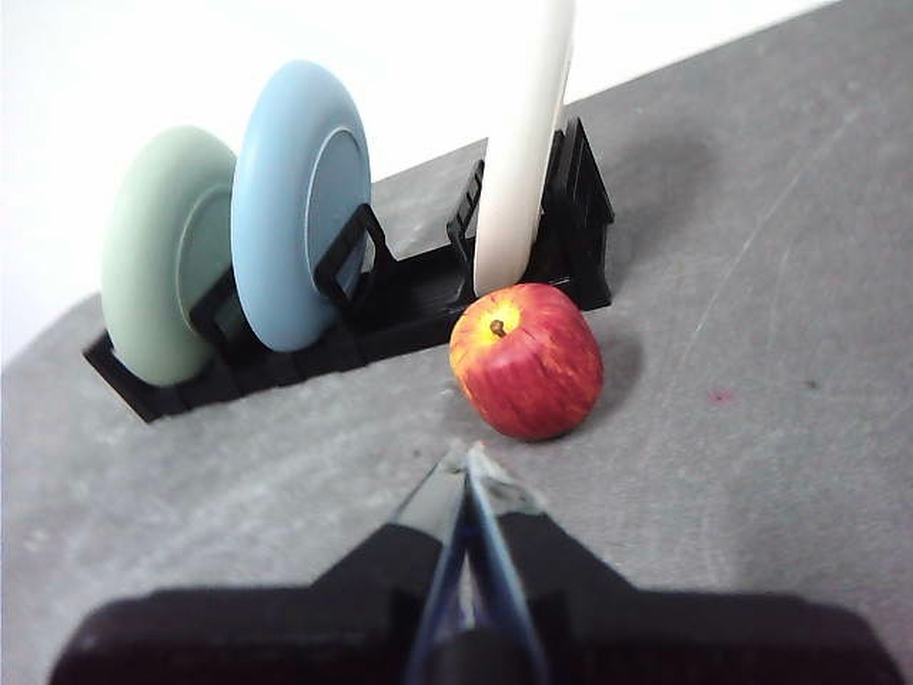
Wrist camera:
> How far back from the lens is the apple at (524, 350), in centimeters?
The depth is 28.3 centimeters.
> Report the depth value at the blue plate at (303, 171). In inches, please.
Close to 15.2 inches.
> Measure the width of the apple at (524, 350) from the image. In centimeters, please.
roughly 6.5 centimeters
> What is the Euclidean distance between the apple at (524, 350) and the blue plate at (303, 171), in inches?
roughly 7.6 inches
